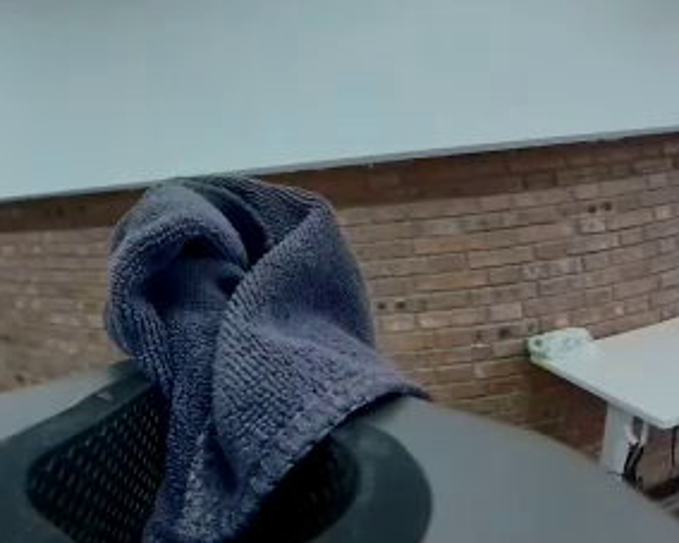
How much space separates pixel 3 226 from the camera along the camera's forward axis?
3.873ft

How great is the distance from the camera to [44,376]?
1215 mm

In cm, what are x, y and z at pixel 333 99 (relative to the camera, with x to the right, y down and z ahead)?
(0.5, -51.8, 105.1)

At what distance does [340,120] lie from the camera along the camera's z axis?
105.9 centimetres

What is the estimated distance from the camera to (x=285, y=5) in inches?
40.00

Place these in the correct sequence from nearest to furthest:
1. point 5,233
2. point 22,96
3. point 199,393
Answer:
point 199,393 → point 22,96 → point 5,233

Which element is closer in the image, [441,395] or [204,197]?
[204,197]

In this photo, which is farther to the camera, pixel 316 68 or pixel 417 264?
pixel 417 264

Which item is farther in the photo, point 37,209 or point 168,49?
point 37,209

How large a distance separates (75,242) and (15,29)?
1.092 meters

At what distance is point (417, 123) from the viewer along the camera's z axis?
106.7 cm

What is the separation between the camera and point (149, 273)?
0.085 m

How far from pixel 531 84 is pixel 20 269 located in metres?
2.098

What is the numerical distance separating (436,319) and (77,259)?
1.342 meters

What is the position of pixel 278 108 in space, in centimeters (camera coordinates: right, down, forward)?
(-16.8, -50.1, 104.8)

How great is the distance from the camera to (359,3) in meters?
1.031

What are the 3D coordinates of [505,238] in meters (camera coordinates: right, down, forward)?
(0.547, -0.092, 1.238)

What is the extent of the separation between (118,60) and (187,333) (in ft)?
4.596

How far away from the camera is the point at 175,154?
104.4cm

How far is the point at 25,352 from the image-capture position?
1.206m

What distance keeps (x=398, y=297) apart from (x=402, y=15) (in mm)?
909

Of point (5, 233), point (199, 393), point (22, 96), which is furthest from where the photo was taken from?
point (5, 233)

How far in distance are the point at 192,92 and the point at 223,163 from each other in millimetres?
283
